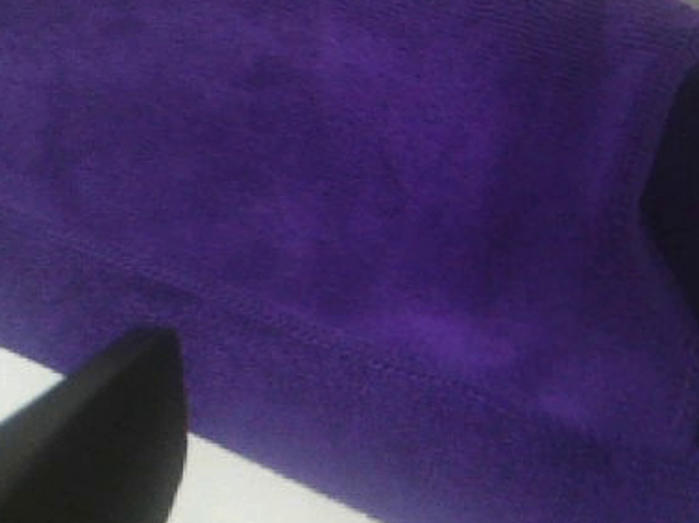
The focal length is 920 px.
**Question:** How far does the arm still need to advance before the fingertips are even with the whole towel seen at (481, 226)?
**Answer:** Looks like 6.4 cm.

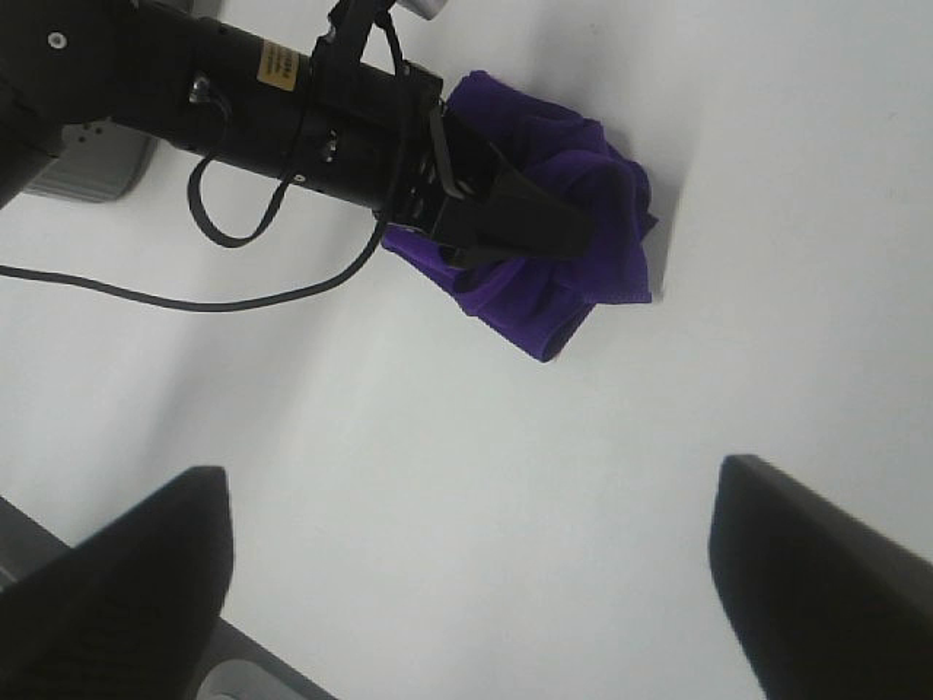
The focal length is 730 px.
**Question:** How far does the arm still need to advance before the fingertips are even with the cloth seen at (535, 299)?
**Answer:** Looks like 28.1 cm.

